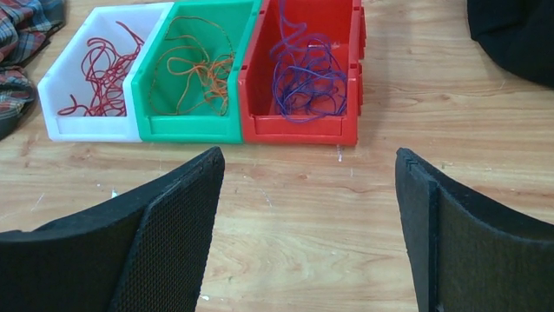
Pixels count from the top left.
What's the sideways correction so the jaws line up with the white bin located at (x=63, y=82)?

left: 12.1 inches

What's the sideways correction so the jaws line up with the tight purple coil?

left: 0.6 inches

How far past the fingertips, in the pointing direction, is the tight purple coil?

9.8 inches

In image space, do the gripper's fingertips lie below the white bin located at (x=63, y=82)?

yes

